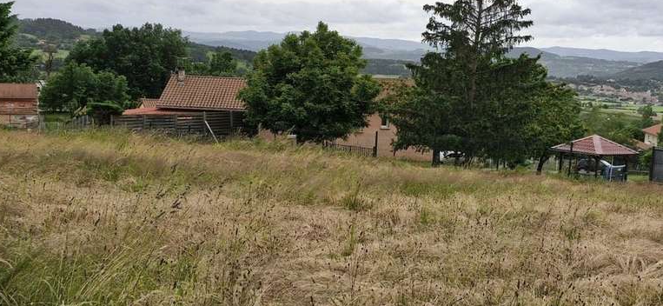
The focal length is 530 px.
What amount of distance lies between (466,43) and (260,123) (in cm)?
1138

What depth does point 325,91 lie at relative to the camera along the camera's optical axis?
26.7 metres

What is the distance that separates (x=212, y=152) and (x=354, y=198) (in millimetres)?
4312

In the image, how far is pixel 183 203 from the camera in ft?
18.2

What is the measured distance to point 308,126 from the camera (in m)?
27.3

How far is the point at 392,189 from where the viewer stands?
8.38 meters

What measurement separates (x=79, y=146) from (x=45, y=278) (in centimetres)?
705

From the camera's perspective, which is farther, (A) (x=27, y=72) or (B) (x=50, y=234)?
(A) (x=27, y=72)

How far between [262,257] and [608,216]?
16.6ft

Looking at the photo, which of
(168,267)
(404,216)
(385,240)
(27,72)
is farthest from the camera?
(27,72)

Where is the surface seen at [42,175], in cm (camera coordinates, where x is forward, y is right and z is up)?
(690, -372, -28)

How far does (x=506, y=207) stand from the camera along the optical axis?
6.99 metres

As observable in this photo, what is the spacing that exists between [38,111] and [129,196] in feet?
233

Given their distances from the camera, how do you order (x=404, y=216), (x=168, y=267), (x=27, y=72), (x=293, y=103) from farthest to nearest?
(x=293, y=103)
(x=27, y=72)
(x=404, y=216)
(x=168, y=267)

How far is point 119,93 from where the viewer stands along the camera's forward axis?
2578 inches

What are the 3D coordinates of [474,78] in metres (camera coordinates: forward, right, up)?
(22.96, 6.32, 3.28)

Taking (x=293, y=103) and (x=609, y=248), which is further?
(x=293, y=103)

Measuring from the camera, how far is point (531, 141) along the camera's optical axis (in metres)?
24.3

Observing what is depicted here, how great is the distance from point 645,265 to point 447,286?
207cm

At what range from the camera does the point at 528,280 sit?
13.3 ft

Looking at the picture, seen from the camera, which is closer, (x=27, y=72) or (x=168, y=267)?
(x=168, y=267)

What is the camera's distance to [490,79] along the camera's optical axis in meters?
22.9

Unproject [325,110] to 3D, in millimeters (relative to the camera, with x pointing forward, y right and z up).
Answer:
(26780, -291, 2156)
